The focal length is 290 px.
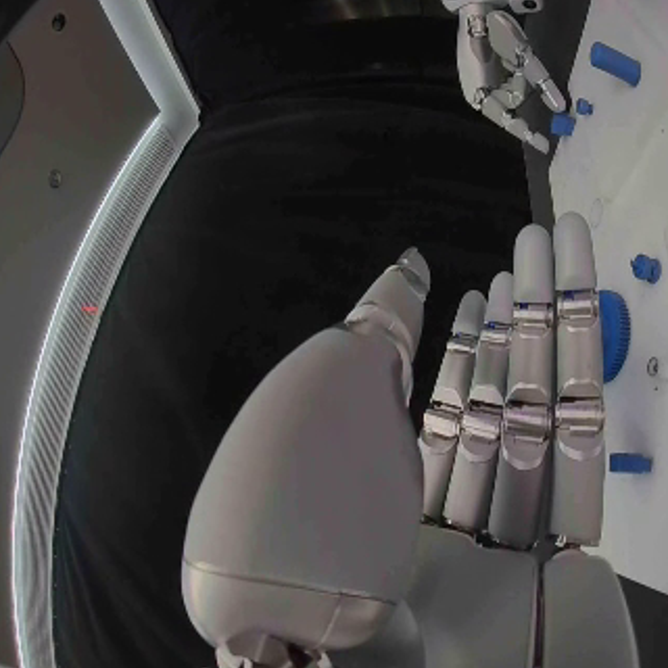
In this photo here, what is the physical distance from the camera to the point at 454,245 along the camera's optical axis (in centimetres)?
66.4

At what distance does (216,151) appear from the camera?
1.194 m

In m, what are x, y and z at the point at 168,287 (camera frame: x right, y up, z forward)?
(-0.618, 0.143, 0.964)

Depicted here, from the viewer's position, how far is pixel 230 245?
91.6cm

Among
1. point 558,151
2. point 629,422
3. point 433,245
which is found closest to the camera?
point 629,422

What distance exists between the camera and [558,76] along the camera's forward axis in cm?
23.4

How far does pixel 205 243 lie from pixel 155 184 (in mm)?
631

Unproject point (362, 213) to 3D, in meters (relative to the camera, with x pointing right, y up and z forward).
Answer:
(0.074, 0.276, 0.783)

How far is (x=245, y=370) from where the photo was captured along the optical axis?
74.2 centimetres

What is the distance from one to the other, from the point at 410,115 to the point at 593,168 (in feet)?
2.934

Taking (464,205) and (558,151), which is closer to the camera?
(558,151)

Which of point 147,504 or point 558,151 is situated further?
point 147,504

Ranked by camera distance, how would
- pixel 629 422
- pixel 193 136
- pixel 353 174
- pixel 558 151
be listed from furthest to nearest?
pixel 193 136 → pixel 353 174 → pixel 558 151 → pixel 629 422

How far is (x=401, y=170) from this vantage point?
799 mm

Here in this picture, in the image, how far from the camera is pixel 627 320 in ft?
0.419

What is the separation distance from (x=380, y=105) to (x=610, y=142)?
3.303ft

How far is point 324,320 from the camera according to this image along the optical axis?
0.710 metres

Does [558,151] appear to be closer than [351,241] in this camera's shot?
Yes

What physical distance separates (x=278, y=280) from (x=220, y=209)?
43.3 cm

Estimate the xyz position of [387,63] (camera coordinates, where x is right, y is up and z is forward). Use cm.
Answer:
(19.3, 98.8, 105.3)

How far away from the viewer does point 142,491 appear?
72.8 centimetres

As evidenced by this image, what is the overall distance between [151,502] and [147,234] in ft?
3.027

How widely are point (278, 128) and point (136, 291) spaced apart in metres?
0.784
